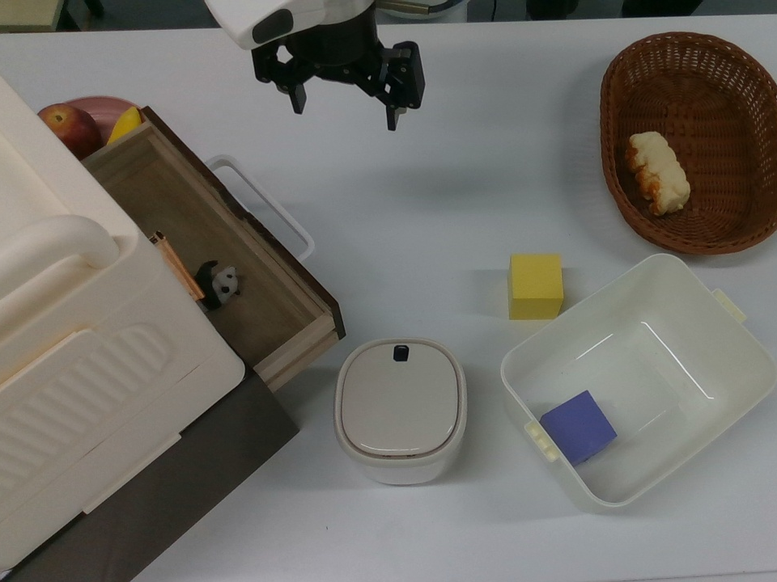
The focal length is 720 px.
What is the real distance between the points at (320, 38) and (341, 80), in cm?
8.7
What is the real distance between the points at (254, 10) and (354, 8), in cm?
7.2
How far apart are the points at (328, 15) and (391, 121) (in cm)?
17.0
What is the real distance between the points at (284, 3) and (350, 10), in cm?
5.1
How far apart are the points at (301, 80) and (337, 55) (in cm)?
8.1
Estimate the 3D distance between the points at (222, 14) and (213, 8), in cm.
1.0
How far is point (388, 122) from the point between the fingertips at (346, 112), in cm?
4.7
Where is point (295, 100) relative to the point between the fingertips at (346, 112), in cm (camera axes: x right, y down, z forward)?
-4.4, -0.6, -2.3
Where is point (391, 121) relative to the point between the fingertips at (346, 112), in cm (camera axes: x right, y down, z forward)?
4.6, 1.3, -1.8
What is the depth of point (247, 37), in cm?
50.5
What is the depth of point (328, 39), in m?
0.554
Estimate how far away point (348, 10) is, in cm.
52.5
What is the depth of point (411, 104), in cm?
65.2
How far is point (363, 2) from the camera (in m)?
0.530
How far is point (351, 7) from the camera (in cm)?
52.5
